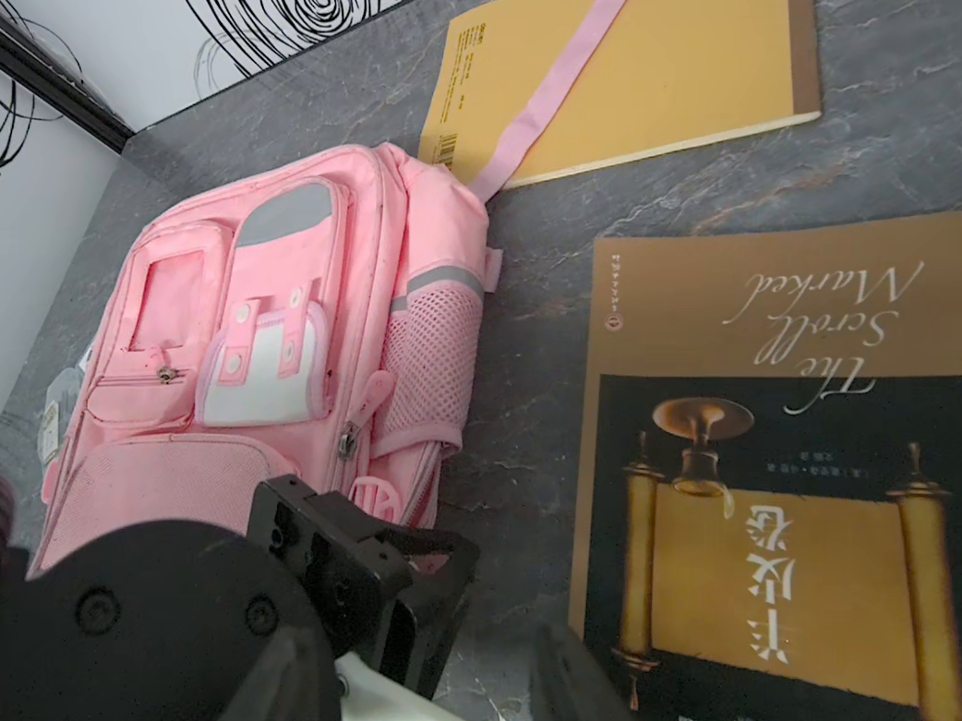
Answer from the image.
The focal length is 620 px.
How far sideways must you move the gripper to be aligned with the brown book at pixel (790,522) in m? Answer in JSON. Positive means right. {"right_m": 0.140}
Along the approach axis only, how far from the fingertips to the brown book at pixel (790,522) in m? Answer in JSON. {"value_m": 0.107}
